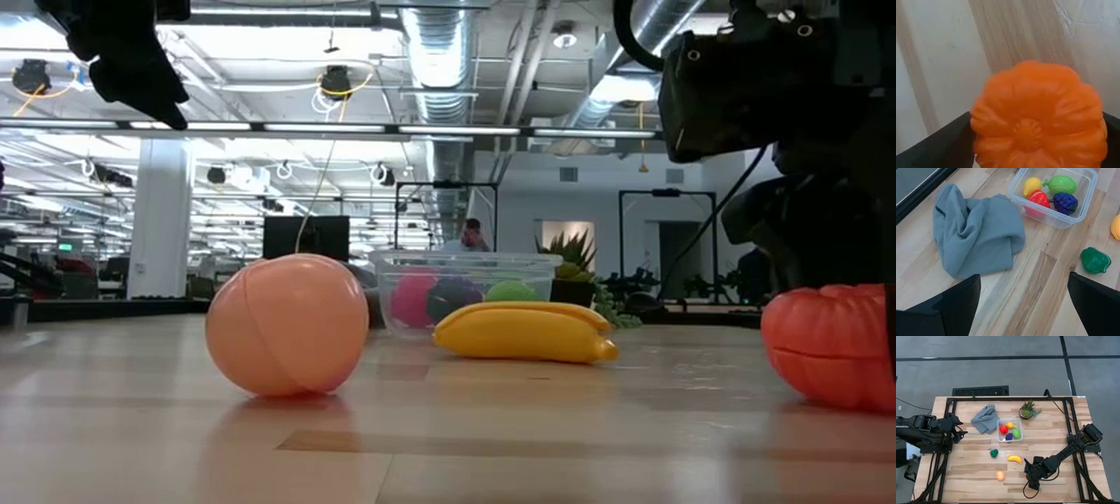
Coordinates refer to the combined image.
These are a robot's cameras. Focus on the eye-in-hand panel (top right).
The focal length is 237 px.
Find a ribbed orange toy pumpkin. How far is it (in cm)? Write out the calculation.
Location: (1030, 127)
Edge pixels: (973, 143), (1102, 117)
Apparent size = sqrt((1102 - 973)**2 + (143 - 117)**2) = 132 px
True size ~ 4.7 cm
Distance from the camera = focal length * true size / apparent size = 237 * 4.7 / 132 = 8.4 cm
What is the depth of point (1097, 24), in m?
0.106
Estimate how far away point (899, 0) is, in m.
0.120
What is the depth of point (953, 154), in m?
0.076
